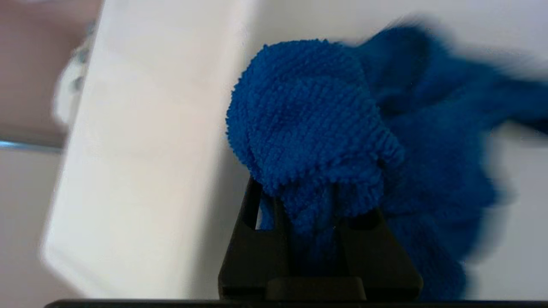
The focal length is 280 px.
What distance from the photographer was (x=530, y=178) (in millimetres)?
165

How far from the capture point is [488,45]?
17.6 centimetres

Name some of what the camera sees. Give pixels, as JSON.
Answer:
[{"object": "bunched blue towel", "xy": [308, 119]}]

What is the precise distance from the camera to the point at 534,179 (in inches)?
6.47

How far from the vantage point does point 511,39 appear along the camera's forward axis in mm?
171

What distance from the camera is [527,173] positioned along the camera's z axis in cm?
16.5

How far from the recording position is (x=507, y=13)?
0.569 ft
